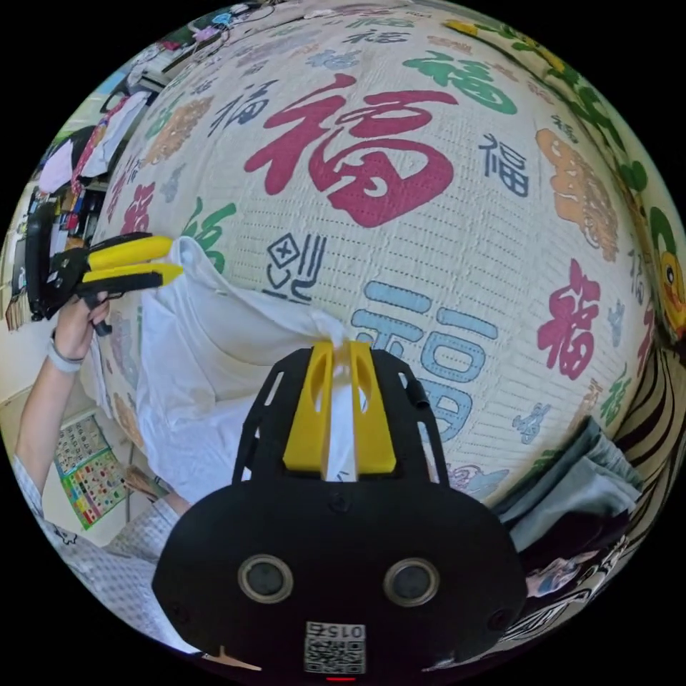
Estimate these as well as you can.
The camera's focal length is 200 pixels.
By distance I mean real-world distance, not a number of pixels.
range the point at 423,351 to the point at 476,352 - 4.3 centimeters
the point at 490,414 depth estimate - 14.4 centimeters
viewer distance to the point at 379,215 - 12.6 centimeters
